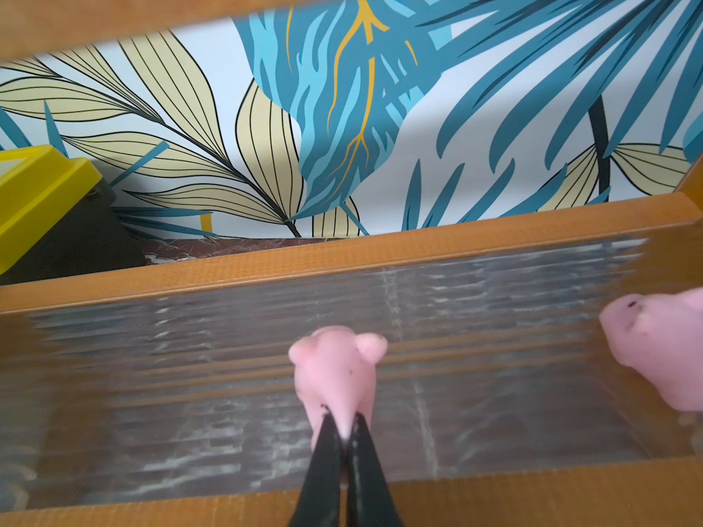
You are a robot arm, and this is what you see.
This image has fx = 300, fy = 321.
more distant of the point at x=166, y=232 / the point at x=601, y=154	The point at x=166, y=232
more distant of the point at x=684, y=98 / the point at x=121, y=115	The point at x=121, y=115
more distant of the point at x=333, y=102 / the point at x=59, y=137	The point at x=59, y=137
